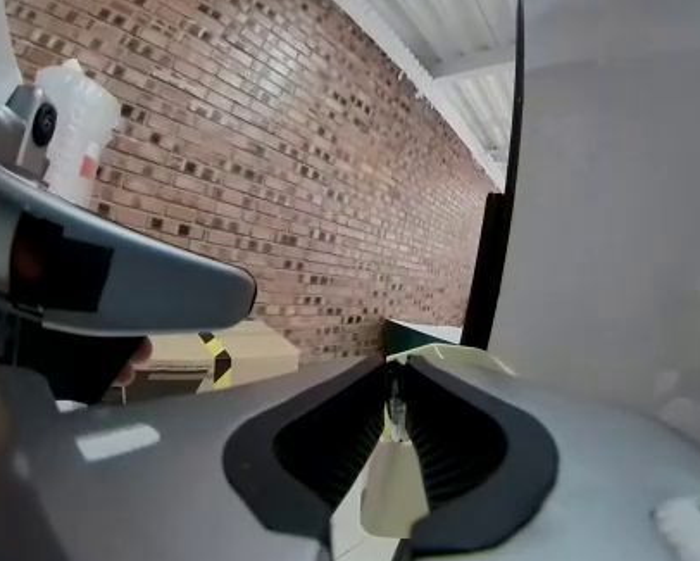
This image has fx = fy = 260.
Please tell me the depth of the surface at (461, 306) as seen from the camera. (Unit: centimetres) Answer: 285.6 cm.
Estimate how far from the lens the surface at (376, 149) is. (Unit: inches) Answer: The camera is 60.5 in from the surface at (376, 149).
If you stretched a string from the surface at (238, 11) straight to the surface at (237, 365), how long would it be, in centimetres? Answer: 141.9 cm
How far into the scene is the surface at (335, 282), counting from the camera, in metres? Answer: Roughly 1.553 m.
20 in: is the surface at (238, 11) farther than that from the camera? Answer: Yes
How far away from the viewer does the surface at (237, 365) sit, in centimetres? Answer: 75.1 cm from the camera.
